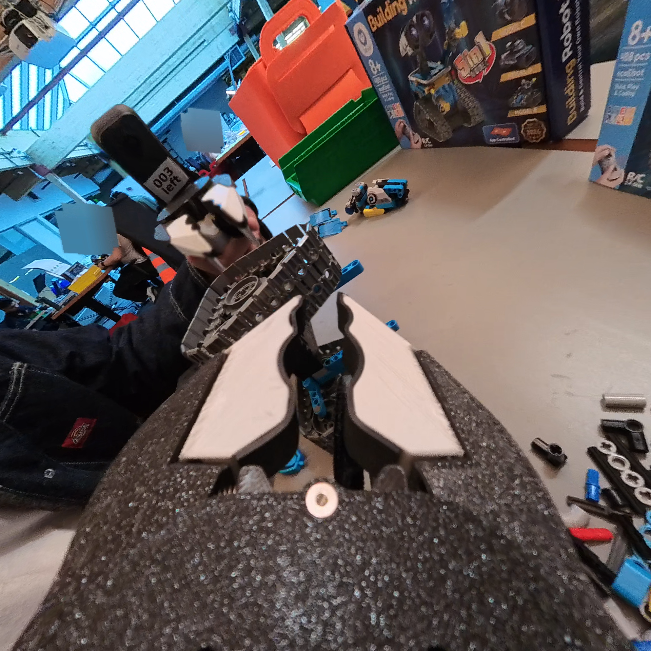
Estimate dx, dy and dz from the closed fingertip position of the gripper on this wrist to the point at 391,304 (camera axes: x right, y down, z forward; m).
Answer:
(0.075, -0.009, 0.158)

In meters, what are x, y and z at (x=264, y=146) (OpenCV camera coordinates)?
(-0.217, -0.634, 0.969)

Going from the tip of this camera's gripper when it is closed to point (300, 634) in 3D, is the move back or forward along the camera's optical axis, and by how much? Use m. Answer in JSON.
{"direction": "back", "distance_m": 0.115}

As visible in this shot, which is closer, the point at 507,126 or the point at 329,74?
the point at 507,126

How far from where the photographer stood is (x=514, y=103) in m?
0.332

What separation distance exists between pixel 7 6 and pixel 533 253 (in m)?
5.886

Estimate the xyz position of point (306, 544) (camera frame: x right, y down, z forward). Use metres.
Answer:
(-0.003, 0.037, 0.046)

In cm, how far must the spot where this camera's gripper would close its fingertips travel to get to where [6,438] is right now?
37.9

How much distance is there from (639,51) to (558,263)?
0.151 m

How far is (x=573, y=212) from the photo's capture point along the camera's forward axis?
0.257 m

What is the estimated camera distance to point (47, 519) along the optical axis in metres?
0.304

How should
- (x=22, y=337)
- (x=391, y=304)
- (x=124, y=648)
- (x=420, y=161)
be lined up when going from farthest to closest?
(x=420, y=161) > (x=22, y=337) > (x=391, y=304) > (x=124, y=648)

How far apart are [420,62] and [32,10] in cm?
520.2

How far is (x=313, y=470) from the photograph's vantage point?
0.769ft

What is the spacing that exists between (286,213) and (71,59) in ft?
22.729

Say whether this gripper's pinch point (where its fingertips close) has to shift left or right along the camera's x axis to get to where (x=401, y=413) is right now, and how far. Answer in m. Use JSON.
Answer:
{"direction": "right", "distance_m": 0.021}

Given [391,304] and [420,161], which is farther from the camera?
[420,161]

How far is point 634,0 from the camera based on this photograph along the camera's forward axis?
18.8cm

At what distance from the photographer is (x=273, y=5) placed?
4982 millimetres

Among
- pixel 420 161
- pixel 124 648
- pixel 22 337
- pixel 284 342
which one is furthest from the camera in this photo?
pixel 420 161

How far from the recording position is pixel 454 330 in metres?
0.246

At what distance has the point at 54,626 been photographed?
4.1cm

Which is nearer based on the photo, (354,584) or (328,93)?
(354,584)

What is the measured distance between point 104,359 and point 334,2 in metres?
0.899

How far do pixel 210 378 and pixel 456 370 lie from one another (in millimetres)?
199

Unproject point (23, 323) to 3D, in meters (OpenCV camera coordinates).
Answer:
(-3.796, -0.019, 3.438)

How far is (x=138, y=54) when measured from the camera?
4832mm
